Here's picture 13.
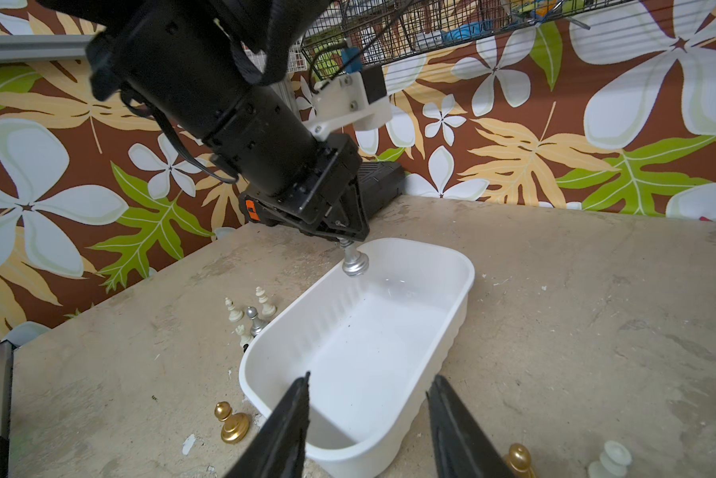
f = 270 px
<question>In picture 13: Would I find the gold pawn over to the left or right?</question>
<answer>left</answer>
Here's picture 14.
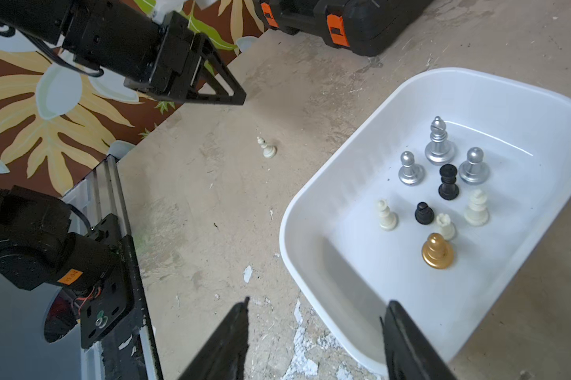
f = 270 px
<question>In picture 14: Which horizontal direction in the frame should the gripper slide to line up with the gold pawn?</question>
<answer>right</answer>
